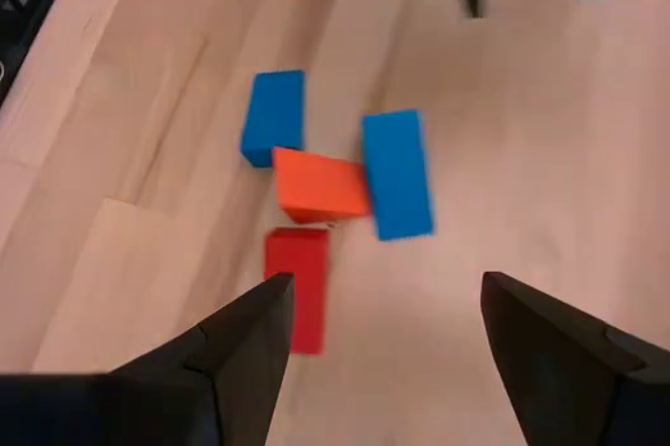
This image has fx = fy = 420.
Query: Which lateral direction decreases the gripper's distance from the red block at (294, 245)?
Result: left
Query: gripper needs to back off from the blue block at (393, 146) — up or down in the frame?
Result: down
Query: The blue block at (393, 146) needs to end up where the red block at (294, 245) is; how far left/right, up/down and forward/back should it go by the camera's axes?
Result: left by 1.9 inches, down by 1.9 inches, back by 0.6 inches
